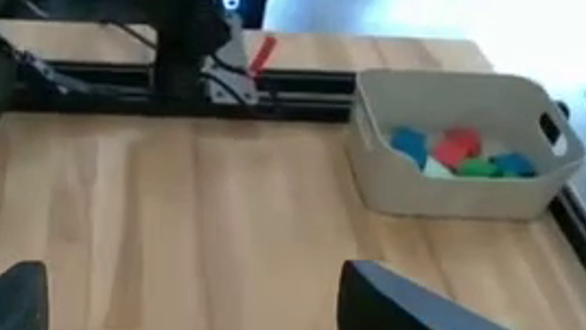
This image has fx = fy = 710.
Is the spot at x=556, y=44 nearer to the camera than the spot at x=414, y=178, or the other way round?
Answer: The spot at x=414, y=178.
What's nearer the camera in this picture, the spot at x=307, y=68 or the spot at x=541, y=42?
Answer: The spot at x=307, y=68.
What is the distance between the camera and the spot at x=300, y=193?
Answer: 72 centimeters.
